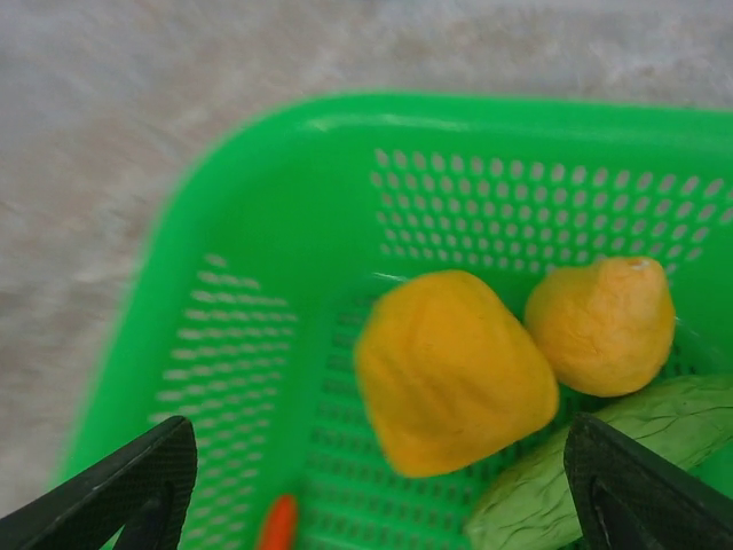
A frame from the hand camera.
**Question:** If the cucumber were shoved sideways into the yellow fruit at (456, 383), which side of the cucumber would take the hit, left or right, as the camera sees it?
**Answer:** Left.

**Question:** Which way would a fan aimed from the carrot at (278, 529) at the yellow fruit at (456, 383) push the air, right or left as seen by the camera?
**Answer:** Right.

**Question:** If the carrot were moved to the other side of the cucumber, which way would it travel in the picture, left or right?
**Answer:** Right.

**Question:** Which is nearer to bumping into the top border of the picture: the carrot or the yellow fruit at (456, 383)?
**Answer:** The yellow fruit.

